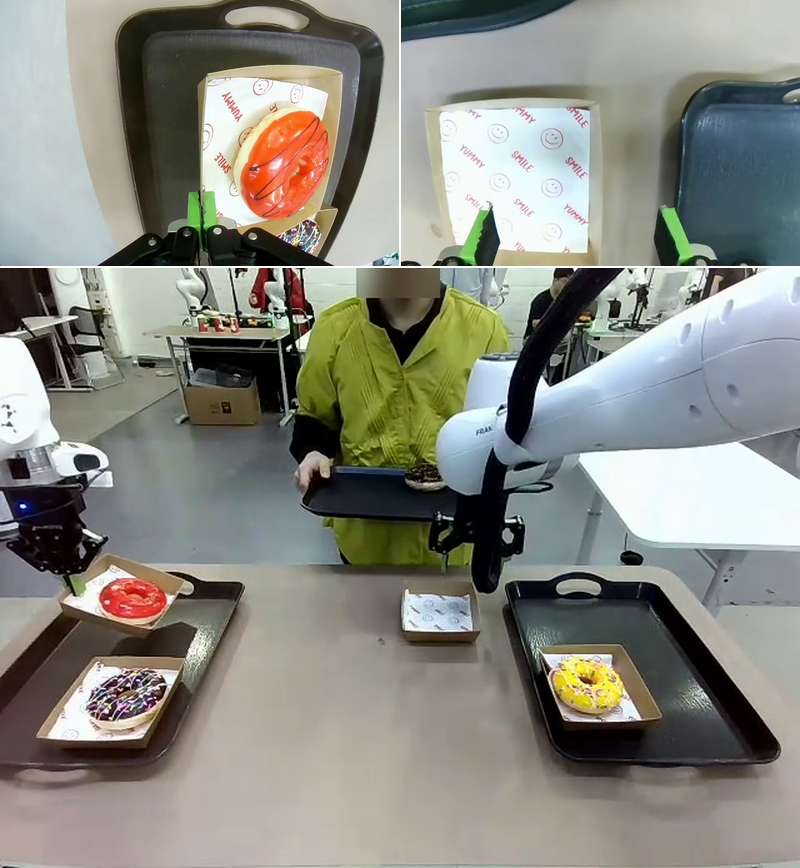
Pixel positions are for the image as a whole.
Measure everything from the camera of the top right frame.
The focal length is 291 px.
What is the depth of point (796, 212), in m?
0.231
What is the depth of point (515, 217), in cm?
25.0
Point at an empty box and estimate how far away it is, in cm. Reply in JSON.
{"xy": [513, 169], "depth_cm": 23.9}
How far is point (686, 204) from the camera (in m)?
0.235
